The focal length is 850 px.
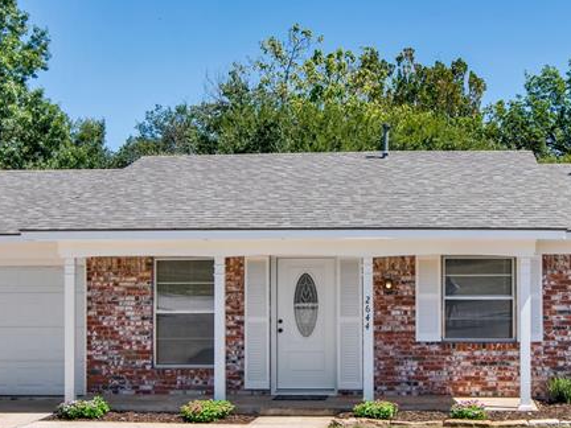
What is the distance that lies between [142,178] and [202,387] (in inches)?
178

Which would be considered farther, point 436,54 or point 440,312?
point 436,54

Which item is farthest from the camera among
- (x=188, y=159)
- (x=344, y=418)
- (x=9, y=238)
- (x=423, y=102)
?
(x=423, y=102)

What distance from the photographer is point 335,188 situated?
14.8 metres

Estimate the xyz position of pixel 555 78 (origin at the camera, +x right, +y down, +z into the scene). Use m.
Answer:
(9.45, -4.76, 28.95)

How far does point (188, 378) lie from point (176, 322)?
919 millimetres

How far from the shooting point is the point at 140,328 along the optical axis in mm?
14107

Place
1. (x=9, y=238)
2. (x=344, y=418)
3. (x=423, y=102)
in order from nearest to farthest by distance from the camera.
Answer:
(x=344, y=418) → (x=9, y=238) → (x=423, y=102)

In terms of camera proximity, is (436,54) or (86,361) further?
(436,54)

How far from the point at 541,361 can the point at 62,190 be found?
30.7ft

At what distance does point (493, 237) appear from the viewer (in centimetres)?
1188

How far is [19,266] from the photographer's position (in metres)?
14.9

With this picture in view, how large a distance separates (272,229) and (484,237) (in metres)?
3.08

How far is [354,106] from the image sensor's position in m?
35.0

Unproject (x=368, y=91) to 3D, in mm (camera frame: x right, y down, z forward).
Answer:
(4219, -6133, 42858)

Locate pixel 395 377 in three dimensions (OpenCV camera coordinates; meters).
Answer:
(1.73, 2.56, 13.07)

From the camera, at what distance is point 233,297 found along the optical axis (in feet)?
45.4

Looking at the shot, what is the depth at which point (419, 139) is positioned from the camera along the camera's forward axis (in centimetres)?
2875

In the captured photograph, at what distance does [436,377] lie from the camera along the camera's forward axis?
42.5 ft

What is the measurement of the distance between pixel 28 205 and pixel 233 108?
1899 centimetres

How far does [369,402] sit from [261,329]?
2577 millimetres

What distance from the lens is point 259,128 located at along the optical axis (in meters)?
28.3
